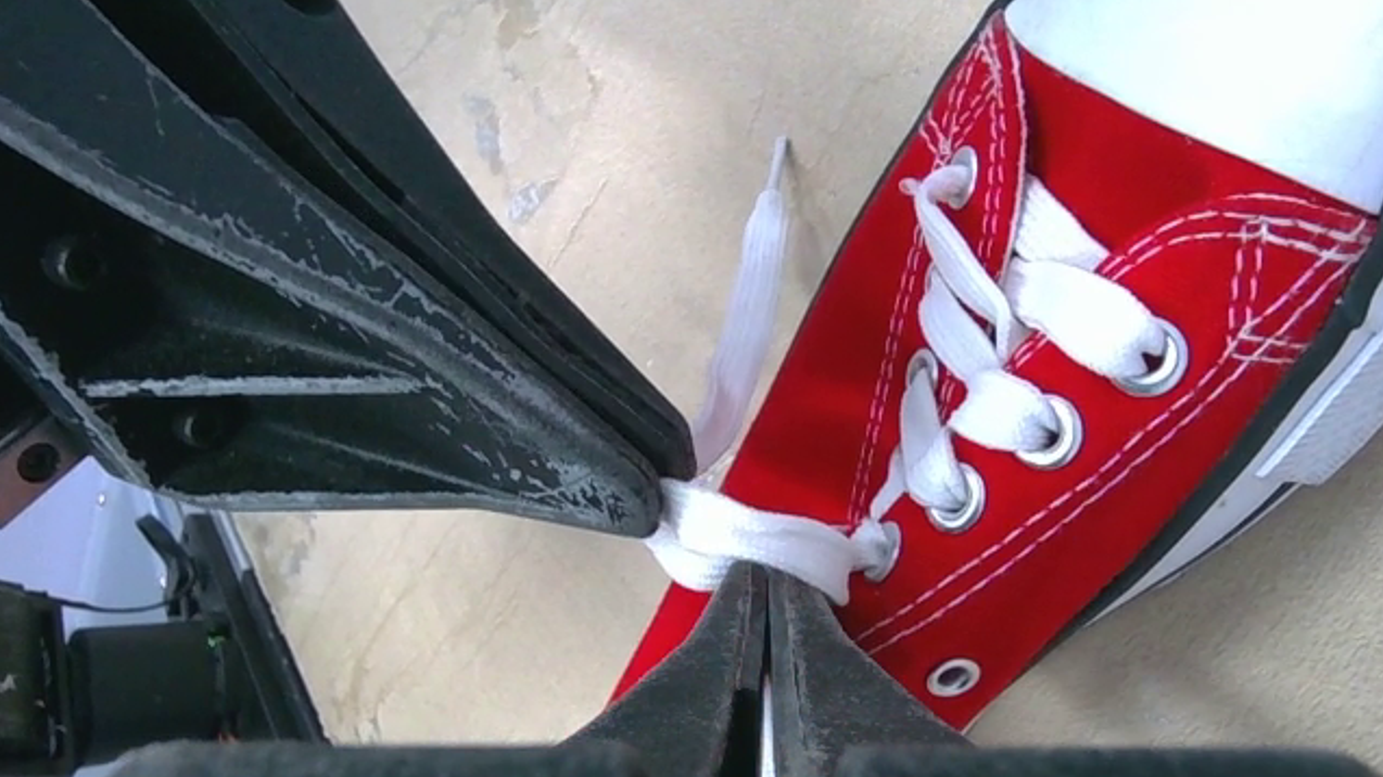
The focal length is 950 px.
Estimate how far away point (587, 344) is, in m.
0.129
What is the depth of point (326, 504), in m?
0.141
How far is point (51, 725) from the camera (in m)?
0.384
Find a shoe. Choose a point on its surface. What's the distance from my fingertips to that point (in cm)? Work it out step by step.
Where the fingertips would meet: at (767, 579), depth ≈ 15.0 cm
Shoe: at (1164, 259), depth ≈ 11.5 cm
Ahead = object depth − fingertip depth = 11.5 − 15.0 = -3.5 cm
Right of the fingertips ≈ 4.9 cm
Down from the fingertips ≈ -4.3 cm
Straight-line distance = √(ahead² + right² + down²) = √((-3.5)² + 4.9² + (-4.3)²) = 7.4 cm
